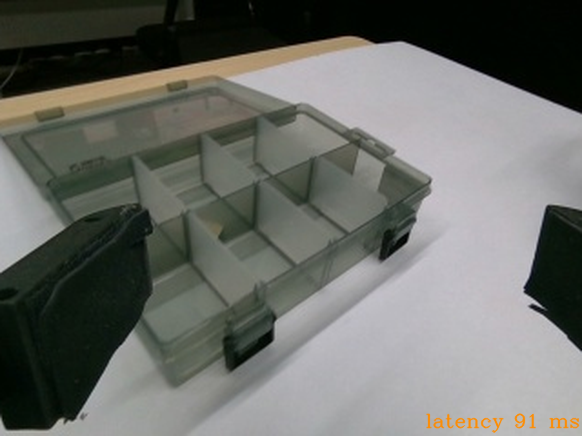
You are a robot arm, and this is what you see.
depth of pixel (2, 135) approximately 30 cm
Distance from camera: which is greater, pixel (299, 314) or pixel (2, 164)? pixel (2, 164)
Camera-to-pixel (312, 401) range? approximately 18 cm
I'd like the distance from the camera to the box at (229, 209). approximately 24 cm
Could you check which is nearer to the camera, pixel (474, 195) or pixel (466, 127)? pixel (474, 195)
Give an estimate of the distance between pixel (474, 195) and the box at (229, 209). approximately 21 cm
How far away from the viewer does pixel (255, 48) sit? approximately 110 cm
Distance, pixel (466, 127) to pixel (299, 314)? approximately 31 cm
